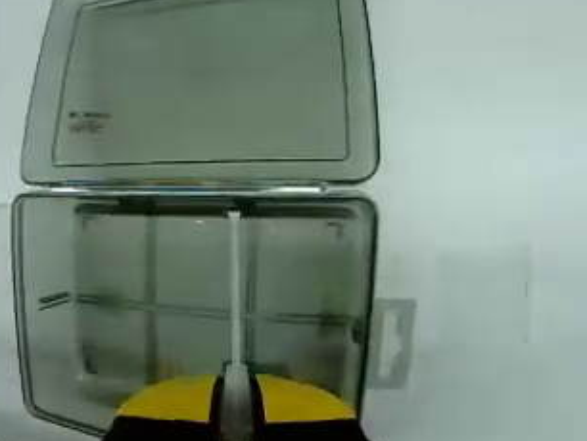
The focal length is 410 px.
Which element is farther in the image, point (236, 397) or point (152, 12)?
point (152, 12)

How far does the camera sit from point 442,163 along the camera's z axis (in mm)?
189

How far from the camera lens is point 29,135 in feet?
0.543

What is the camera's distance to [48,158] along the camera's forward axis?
0.560 ft

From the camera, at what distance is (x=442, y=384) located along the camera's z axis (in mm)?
189

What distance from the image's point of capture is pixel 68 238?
0.658 ft

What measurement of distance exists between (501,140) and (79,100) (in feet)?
0.706

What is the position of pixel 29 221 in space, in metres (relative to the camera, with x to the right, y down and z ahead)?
(-0.125, 0.002, 0.165)

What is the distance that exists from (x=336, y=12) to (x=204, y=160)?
0.092 meters

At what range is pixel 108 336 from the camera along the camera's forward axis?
0.202 m

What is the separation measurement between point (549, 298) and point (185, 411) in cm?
19.1

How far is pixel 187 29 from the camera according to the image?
181mm

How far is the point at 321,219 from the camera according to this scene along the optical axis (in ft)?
0.633

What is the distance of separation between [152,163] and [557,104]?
0.701 feet

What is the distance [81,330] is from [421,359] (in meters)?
0.185

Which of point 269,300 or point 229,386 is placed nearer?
point 229,386

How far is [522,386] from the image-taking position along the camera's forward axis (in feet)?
0.608

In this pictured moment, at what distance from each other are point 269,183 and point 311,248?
46 millimetres

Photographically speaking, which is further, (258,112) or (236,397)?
(258,112)

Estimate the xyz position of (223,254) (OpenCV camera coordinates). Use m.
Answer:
(-0.034, 0.017, 0.196)

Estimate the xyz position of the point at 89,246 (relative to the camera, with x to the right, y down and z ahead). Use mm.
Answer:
(-111, 15, 202)
